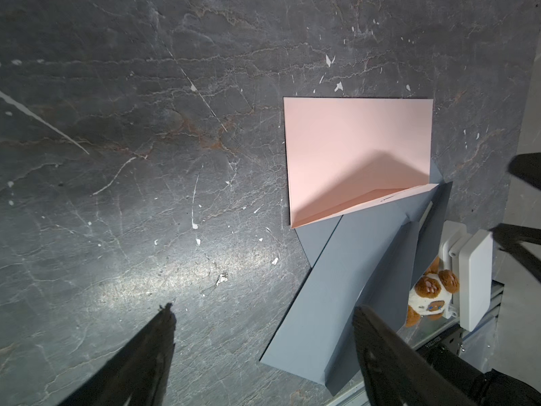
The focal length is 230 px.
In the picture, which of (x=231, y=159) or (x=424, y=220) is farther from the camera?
(x=424, y=220)

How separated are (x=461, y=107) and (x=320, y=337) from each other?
1.179 ft

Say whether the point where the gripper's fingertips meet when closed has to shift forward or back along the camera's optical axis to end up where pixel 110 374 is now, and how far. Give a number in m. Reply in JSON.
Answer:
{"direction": "back", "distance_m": 0.033}

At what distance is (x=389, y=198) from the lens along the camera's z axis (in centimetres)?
27.9

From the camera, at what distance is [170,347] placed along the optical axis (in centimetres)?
9.4

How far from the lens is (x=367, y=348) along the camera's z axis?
89 mm

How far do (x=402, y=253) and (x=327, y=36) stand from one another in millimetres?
249

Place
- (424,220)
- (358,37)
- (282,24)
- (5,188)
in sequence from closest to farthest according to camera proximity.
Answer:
(5,188), (282,24), (358,37), (424,220)

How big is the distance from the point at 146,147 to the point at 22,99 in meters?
0.062

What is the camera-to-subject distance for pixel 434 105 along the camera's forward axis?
299 millimetres

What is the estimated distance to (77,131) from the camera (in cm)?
12.9

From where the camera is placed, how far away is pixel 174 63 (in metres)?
0.146

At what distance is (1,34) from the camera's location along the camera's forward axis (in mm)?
107

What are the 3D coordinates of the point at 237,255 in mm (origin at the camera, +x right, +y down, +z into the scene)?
(-29, 42, 196)

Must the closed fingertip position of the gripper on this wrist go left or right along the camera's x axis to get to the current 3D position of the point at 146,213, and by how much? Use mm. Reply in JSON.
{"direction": "left", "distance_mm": 84}

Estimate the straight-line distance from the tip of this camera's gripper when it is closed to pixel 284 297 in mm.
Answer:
141

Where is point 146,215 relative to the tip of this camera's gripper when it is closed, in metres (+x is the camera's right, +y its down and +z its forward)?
(-0.084, -0.039, 0.058)

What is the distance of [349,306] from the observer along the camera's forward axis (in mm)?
284

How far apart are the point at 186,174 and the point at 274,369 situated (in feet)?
0.681

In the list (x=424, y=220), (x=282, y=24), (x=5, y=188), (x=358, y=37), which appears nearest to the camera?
(x=5, y=188)

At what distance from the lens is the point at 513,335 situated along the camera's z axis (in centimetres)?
57.7

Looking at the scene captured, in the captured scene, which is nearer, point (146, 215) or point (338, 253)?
point (146, 215)

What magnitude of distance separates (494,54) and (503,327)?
602 mm

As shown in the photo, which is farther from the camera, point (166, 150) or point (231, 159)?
point (231, 159)

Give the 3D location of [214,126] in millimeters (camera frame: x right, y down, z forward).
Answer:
(-42, -54, 167)

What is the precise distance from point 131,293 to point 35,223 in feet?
0.227

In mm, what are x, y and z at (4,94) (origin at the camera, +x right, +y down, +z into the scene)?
(-138, -53, 112)
